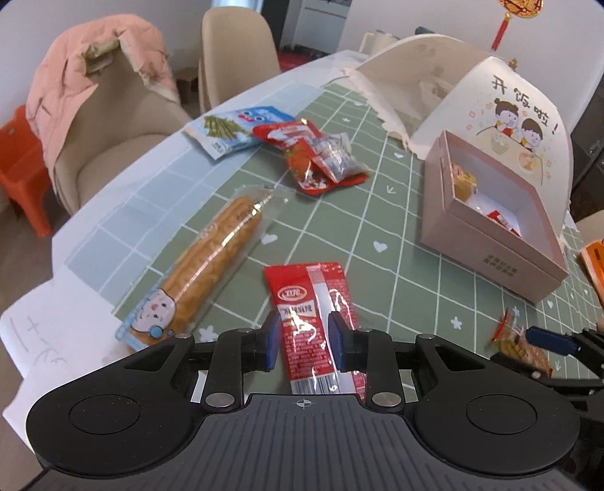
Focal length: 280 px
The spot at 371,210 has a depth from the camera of 30 centimeters.
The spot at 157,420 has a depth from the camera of 5 centimeters.
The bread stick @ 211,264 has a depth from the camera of 19 centimeters.
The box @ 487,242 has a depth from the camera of 25 centimeters.
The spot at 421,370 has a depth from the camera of 8 centimeters.
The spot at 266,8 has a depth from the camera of 243 centimeters.
